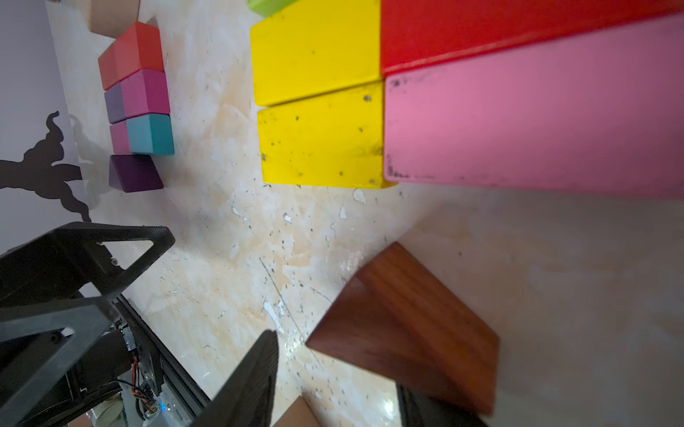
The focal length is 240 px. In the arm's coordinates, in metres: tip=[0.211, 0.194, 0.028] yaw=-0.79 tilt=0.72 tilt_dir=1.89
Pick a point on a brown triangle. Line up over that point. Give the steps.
Brown triangle: at (397, 326)
Going straight down, the gripper lands at: (335, 342)
Gap right in the image: about 0.030 m
Gap up in the image: about 0.026 m
Image right, in the arm's axes = (cos(yaw), sin(yaw)) = (cos(-0.79), sin(-0.79)) = (0.704, -0.710)
Image up, in the arm's axes = (-sin(yaw), cos(yaw)) = (0.710, 0.704)
Move = gap right * image right + gap up * image up = 0.030 * (0.704, -0.710) + 0.026 * (0.710, 0.704) = (0.040, -0.003) m
Goal = tip + move = (0.211, 0.194) + (0.040, -0.003) = (0.251, 0.191) m
Length of the move = sqrt(0.040^2 + (-0.003)^2) = 0.040 m
Lined up to begin with (within 0.02 m)? 0.040 >= 0.02, so no
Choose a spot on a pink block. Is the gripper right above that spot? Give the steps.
Pink block: at (564, 113)
Going straight down, the gripper lands at: (335, 342)
Gap right in the image: about 0.058 m
Gap up in the image: about 0.075 m
Image right, in the arm's axes = (cos(yaw), sin(yaw)) = (cos(-0.79), sin(-0.79)) = (0.704, -0.710)
Image up, in the arm's axes = (-sin(yaw), cos(yaw)) = (0.710, 0.704)
Move = gap right * image right + gap up * image up = 0.058 * (0.704, -0.710) + 0.075 * (0.710, 0.704) = (0.094, 0.012) m
Goal = tip + move = (0.211, 0.194) + (0.094, 0.012) = (0.305, 0.206) m
Length of the move = sqrt(0.094^2 + 0.012^2) = 0.095 m
Lined up (within 0.02 m)? 0.095 >= 0.02, so no
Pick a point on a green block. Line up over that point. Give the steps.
Green block: at (150, 137)
Going straight down, the gripper lands at: (335, 342)
Gap right in the image: about -0.180 m
Gap up in the image: about 0.083 m
Image right, in the arm's axes = (cos(yaw), sin(yaw)) = (cos(-0.79), sin(-0.79)) = (0.704, -0.710)
Image up, in the arm's axes = (-sin(yaw), cos(yaw)) = (0.710, 0.704)
Move = gap right * image right + gap up * image up = -0.180 * (0.704, -0.710) + 0.083 * (0.710, 0.704) = (-0.068, 0.186) m
Goal = tip + move = (0.211, 0.194) + (-0.068, 0.186) = (0.143, 0.380) m
Length of the move = sqrt((-0.068)^2 + 0.186^2) = 0.198 m
Lined up to begin with (within 0.02 m)? 0.198 >= 0.02, so no
